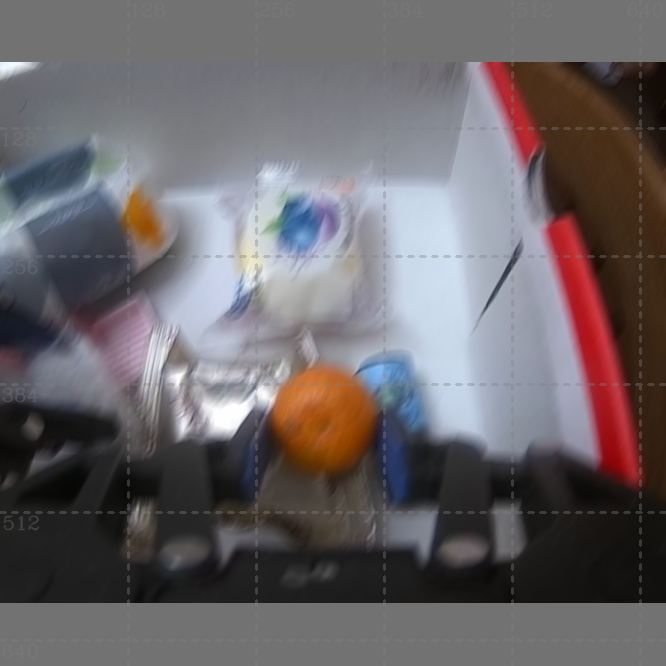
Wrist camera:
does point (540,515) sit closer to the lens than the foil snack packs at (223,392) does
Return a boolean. true
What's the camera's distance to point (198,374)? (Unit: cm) 17.7 cm
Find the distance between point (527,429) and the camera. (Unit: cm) 15.0 cm
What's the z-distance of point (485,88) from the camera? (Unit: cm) 17.2 cm
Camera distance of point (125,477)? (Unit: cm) 8.4 cm
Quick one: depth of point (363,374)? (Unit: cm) 19.6 cm
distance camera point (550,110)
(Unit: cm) 30.6 cm
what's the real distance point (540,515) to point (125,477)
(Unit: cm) 7.8 cm
